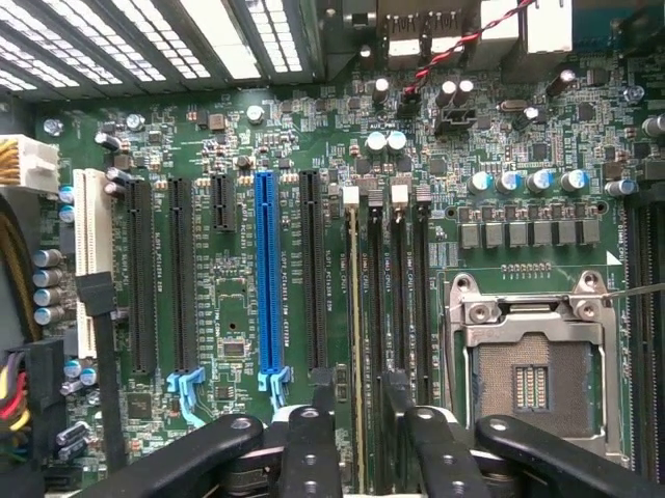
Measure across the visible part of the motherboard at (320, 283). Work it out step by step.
True span ≈ 26.8 cm
Edge pixels: (42, 302), (626, 264)
Span in the image = sqrt((626 - 42)^2 + (302 - 264)^2) = 585 px
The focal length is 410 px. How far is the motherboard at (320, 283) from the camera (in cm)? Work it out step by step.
Depth = focal length * true span / span in the image = 410 * 26.8 / 585 = 18.8 cm
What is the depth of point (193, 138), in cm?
19.4
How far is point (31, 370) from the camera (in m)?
0.177
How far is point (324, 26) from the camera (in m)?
0.169
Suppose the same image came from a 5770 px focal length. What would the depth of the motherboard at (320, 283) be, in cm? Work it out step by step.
Depth = focal length * true span / span in the image = 5770 * 26.8 / 585 = 264.3 cm
